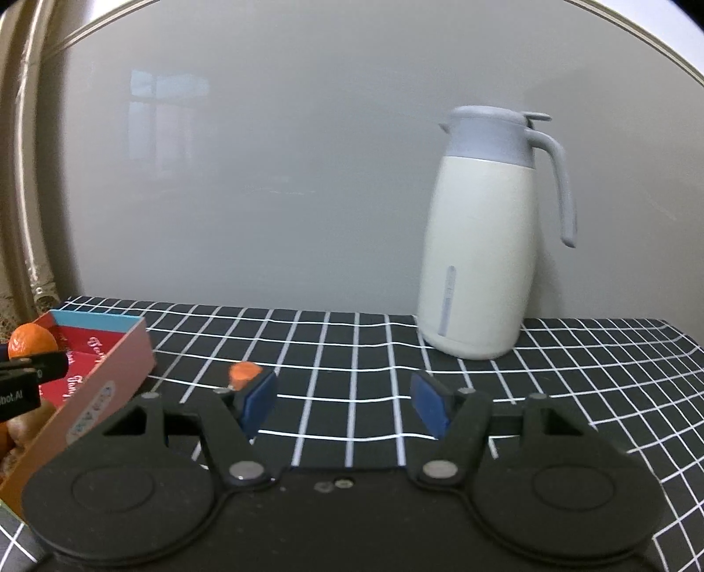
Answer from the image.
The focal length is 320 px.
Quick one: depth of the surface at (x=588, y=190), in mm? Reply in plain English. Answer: From where the picture was taken, the surface at (x=588, y=190) is about 370 mm away.
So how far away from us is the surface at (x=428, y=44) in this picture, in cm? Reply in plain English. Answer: From the lens, the surface at (x=428, y=44) is about 32.5 cm away.
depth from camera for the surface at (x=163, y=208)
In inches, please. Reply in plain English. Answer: The surface at (x=163, y=208) is at a depth of 17.4 in.
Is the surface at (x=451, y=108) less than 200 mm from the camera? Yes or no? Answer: No
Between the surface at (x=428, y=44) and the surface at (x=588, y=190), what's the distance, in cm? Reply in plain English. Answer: distance from the surface at (x=428, y=44) to the surface at (x=588, y=190) is roughly 30.9 cm
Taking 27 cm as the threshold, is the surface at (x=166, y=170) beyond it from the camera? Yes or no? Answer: Yes
